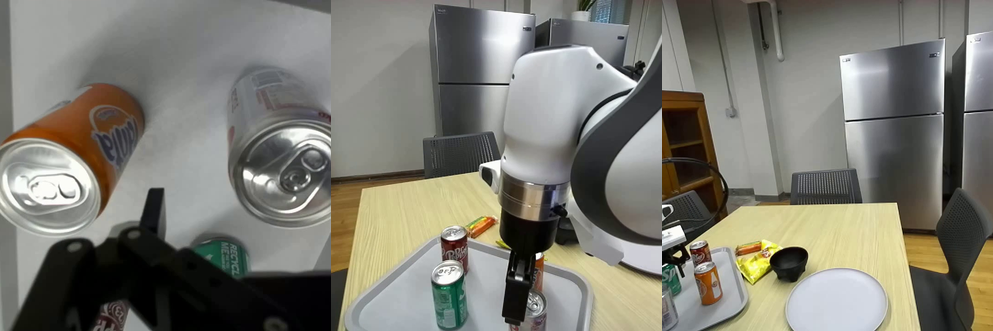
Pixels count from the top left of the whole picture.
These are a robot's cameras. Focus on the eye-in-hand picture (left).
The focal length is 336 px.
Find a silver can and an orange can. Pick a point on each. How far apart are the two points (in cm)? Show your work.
Silver can: pixel (294, 177), depth: about 14.6 cm
Orange can: pixel (72, 151), depth: about 15.0 cm
Difference in the image plane: about 9.9 cm
Depth difference = 15.0 - 14.6 = 0.4 cm
Distance = sqrt(difference in the image plane^2 + depth difference^2) = sqrt(9.9^2 + 0.4^2) = 9.9 cm
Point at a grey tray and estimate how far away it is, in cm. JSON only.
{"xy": [190, 60], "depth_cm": 22.9}
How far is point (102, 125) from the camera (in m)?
0.18
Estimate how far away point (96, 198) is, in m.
0.16
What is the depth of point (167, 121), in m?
0.25
